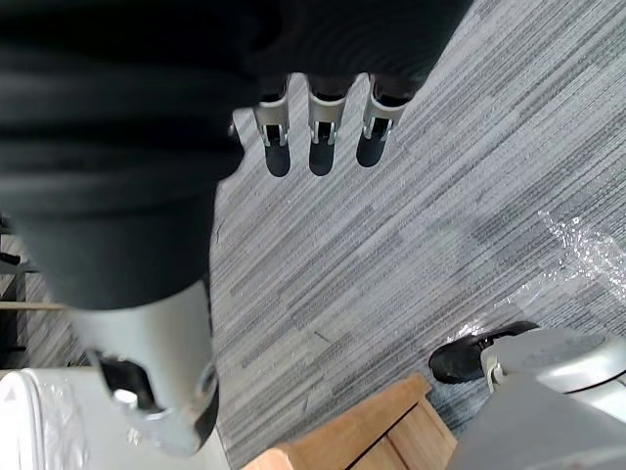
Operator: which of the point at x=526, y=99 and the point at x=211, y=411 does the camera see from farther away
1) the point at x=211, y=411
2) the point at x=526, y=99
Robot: 2
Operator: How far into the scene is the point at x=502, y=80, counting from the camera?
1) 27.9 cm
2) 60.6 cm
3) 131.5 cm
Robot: 2
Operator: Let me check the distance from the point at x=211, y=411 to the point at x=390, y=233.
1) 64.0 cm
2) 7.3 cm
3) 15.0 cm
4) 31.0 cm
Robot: 1
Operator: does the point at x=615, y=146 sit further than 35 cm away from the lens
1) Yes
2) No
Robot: 1
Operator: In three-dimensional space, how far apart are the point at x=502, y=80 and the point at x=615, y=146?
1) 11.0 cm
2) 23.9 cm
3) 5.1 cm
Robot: 2
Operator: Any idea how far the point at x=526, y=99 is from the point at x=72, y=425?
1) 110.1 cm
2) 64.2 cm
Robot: 1
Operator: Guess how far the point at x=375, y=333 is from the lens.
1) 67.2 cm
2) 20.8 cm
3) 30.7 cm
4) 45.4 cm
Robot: 1
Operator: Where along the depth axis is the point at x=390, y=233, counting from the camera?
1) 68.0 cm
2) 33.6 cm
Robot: 1
